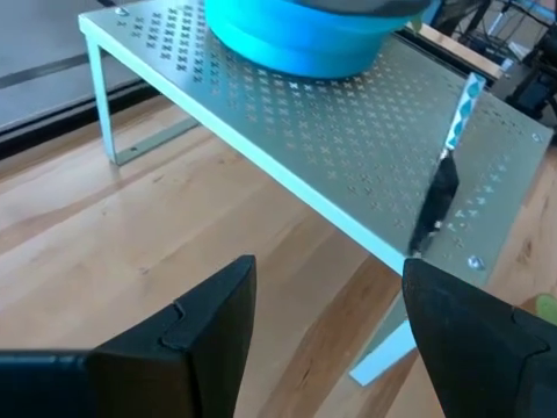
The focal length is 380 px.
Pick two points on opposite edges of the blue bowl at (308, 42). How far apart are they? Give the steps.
Real size: about 12.3 cm
Edge pixels: (209, 26), (378, 50)
Apparent size = sqrt((378 - 209)^2 + (50 - 26)^2) = 171 px
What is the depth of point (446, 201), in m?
0.229
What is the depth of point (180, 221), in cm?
36.0
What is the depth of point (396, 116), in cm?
28.1
